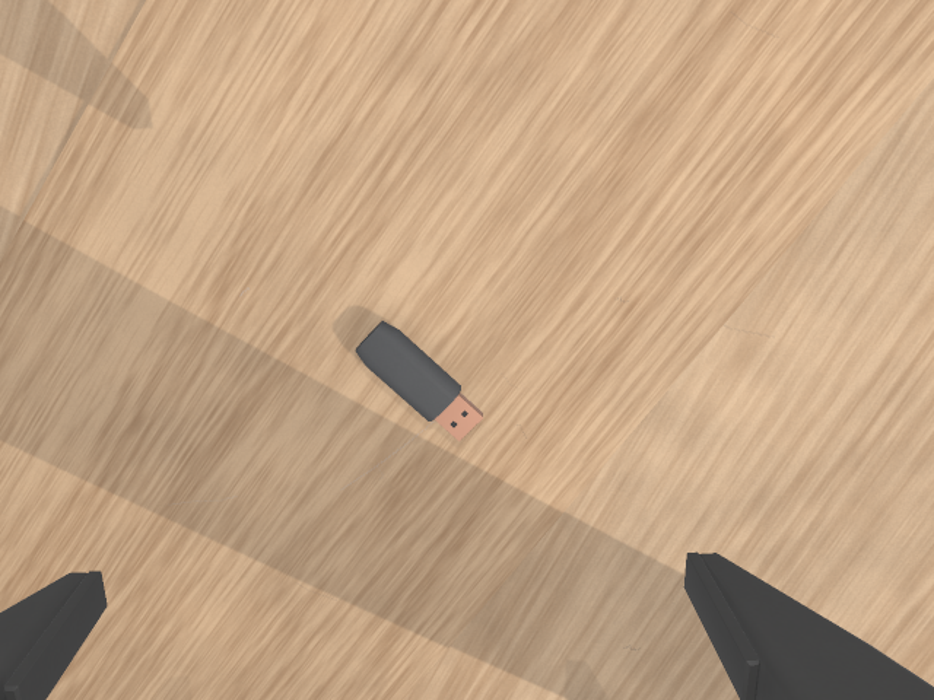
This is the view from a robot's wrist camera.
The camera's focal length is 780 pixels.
In image space from the wrist cam, does the gripper go up or down toward the spot at (x=48, y=5)?
Up.

How far forward of the tool tip is the USB stick, along the tool axis in centimeters?
Approximately 11 centimetres.

gripper axis vs the spot at (x=657, y=535): inside 5 centimetres? Answer yes or no.
No.

